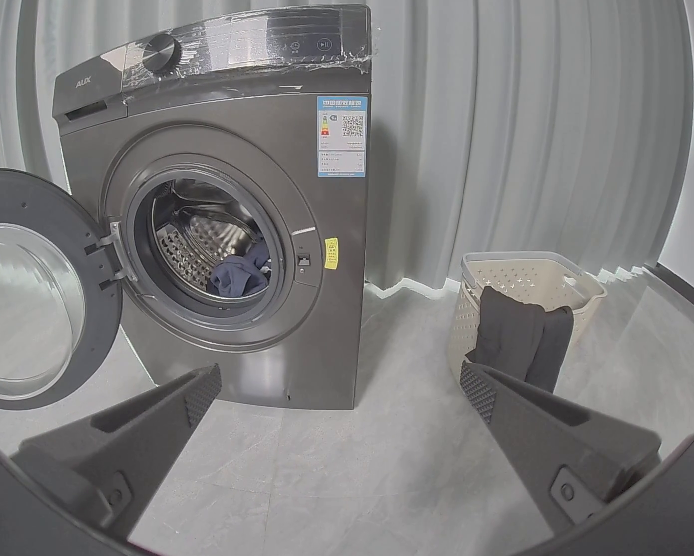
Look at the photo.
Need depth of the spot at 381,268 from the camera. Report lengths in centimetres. approximately 108.1 centimetres
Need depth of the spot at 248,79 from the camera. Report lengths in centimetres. approximately 26.0 centimetres
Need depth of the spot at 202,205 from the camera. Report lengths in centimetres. approximately 66.2 centimetres
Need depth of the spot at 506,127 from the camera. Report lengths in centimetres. approximately 75.1 centimetres
